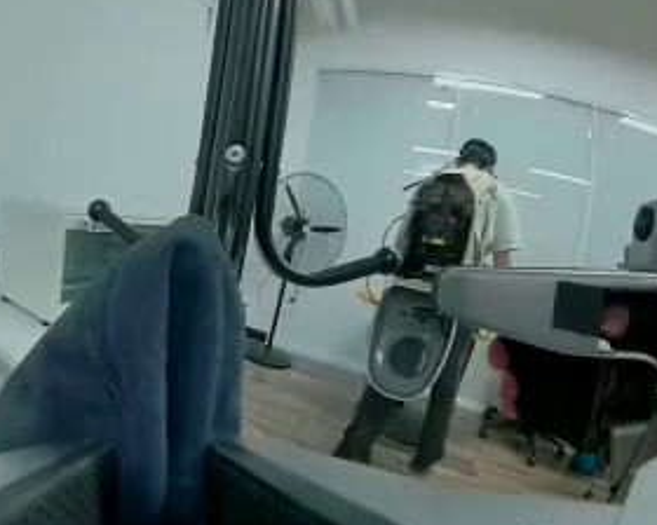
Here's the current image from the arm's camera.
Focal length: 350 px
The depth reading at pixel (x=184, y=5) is 4.8 feet.
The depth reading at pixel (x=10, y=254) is 1.9 feet.
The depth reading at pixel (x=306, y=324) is 9.9 feet.
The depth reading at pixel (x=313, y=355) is 9.9 feet.
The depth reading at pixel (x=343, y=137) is 9.7 feet.
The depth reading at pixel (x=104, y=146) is 3.8 feet.
